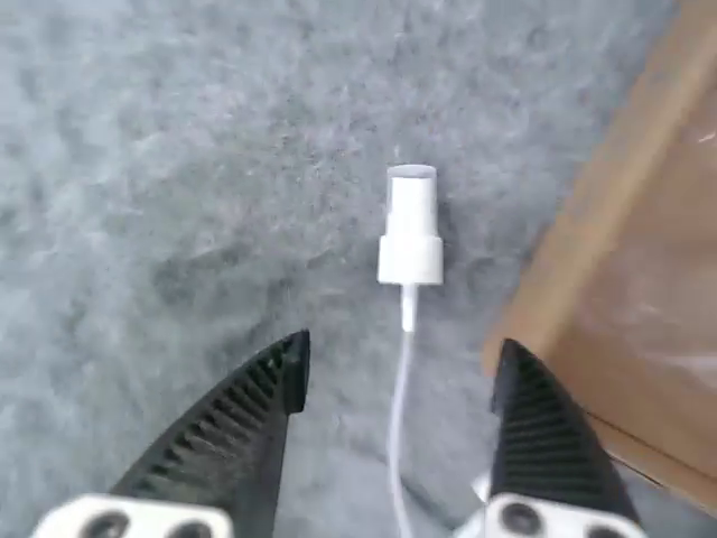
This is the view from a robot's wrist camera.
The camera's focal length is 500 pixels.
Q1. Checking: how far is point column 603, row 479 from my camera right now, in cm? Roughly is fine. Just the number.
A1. 8

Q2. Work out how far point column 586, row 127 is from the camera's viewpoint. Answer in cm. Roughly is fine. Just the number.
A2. 19

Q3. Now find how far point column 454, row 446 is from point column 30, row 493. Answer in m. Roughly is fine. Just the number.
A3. 0.18

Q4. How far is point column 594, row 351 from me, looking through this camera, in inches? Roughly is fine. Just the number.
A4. 8

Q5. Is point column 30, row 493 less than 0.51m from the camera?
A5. Yes

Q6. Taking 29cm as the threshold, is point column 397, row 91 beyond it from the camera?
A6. No

